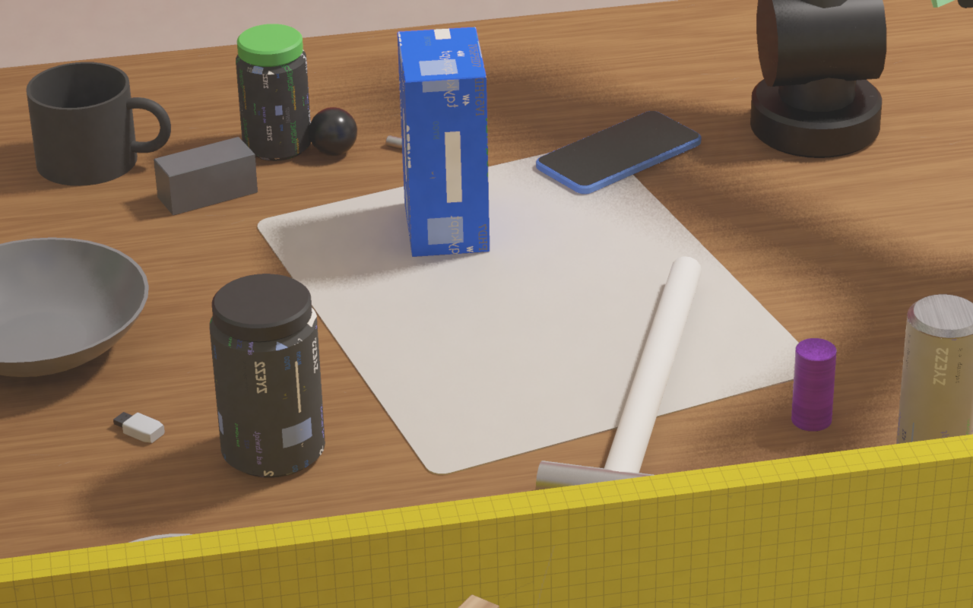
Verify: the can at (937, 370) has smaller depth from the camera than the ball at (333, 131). yes
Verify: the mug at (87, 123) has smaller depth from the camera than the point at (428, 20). yes
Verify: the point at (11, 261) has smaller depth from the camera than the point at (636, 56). yes
